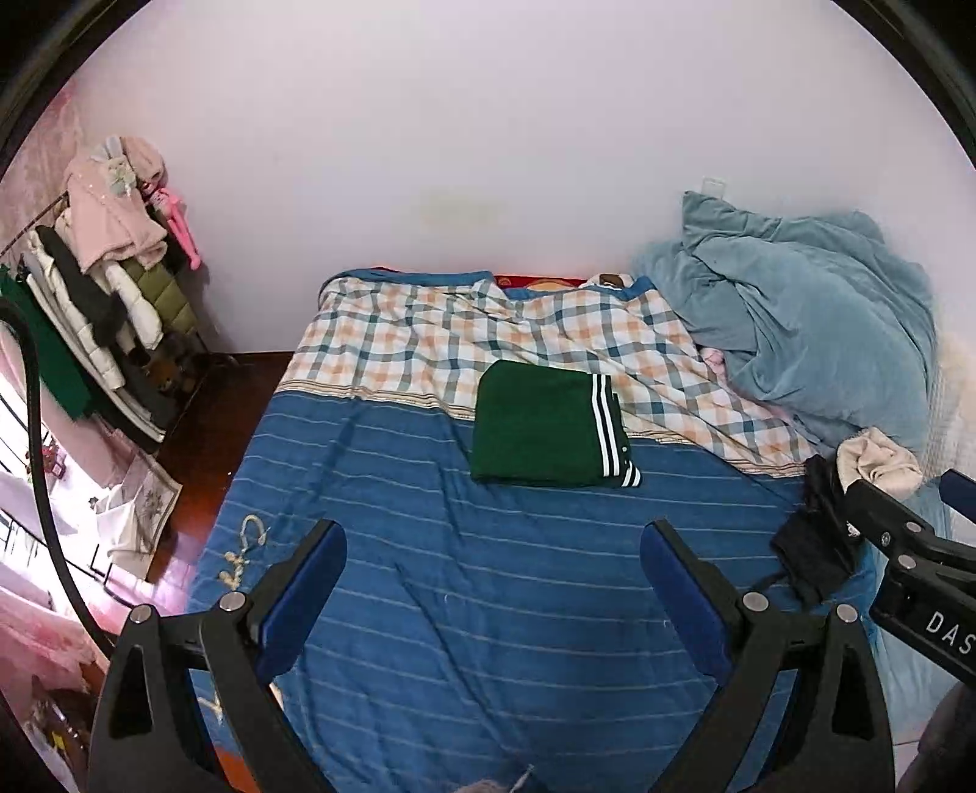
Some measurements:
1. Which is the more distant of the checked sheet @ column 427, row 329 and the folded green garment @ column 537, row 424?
checked sheet
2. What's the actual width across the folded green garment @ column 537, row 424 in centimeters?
31.3
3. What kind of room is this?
It looks like a bedroom, with a bed against a pale wall.
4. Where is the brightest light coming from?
The brightest light comes from the left side of the view.
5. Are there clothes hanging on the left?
Yes, several clothes are hanging on a rack on the left.
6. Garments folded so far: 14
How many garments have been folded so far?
14 garments
